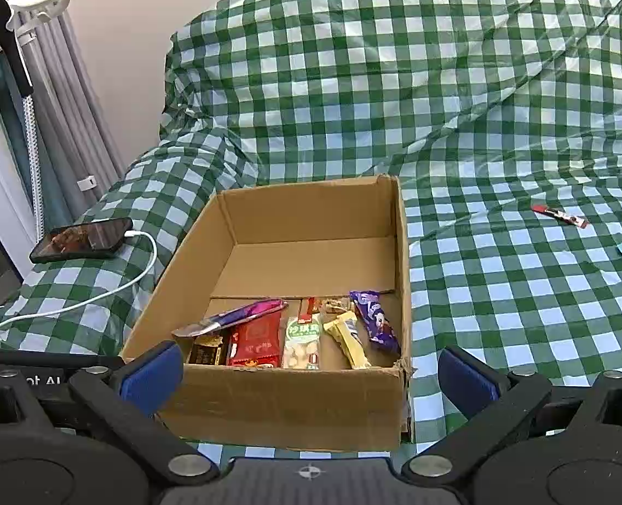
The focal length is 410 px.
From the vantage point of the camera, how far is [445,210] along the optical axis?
0.681 metres

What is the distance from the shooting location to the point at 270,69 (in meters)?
0.770

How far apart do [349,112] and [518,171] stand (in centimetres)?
35.6

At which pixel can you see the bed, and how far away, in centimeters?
[534,295], 48.7 centimeters

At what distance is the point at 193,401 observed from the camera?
14.62 inches

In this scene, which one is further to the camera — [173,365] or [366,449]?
[366,449]

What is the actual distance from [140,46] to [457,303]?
1000mm

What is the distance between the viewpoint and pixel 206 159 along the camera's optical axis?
739 millimetres

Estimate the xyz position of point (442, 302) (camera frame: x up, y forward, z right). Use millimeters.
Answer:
(-67, 520, 173)

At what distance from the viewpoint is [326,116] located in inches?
31.03

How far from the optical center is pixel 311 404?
1.118 ft

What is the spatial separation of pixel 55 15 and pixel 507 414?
0.962 meters

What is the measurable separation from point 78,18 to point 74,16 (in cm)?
1.4

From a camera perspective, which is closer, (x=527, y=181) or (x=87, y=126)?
(x=527, y=181)

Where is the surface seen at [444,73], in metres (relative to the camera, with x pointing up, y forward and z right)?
(0.345, 0.707, 0.258)

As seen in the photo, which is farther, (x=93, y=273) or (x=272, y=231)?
(x=272, y=231)

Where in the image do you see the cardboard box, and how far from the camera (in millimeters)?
[292,403], 344 millimeters

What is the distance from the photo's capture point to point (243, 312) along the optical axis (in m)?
0.493

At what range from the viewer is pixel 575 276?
0.492 m
